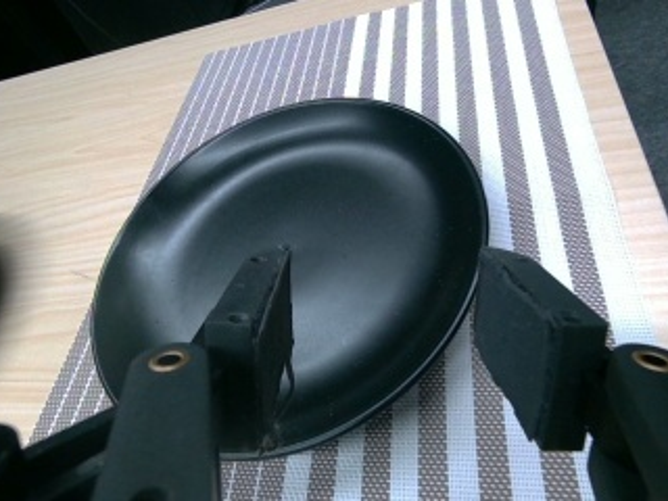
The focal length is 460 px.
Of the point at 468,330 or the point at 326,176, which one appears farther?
the point at 326,176

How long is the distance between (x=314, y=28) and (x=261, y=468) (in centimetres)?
35.7

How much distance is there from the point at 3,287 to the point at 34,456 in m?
0.33

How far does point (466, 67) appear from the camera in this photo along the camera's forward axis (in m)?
0.30

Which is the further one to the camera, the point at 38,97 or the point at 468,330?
the point at 38,97

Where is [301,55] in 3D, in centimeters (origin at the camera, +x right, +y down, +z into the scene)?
(-2.7, -16.4, 38.0)

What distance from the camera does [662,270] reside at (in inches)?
7.48

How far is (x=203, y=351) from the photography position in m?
0.07

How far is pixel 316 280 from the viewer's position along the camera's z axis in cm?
24.3

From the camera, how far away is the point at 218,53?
43.1cm

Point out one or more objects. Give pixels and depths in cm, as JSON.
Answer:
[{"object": "plate", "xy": [322, 232], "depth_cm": 25.6}, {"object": "placemat", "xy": [533, 126], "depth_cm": 25.8}]

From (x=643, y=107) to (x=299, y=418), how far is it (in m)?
1.24

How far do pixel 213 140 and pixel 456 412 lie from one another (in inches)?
8.73

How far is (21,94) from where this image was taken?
52.5cm

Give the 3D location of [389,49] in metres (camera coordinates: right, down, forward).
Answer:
(0.043, -0.154, 0.345)

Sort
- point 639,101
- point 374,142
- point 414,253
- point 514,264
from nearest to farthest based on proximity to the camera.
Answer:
point 514,264 → point 414,253 → point 374,142 → point 639,101

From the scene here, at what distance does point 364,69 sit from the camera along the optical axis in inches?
13.40

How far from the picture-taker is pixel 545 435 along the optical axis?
73 millimetres
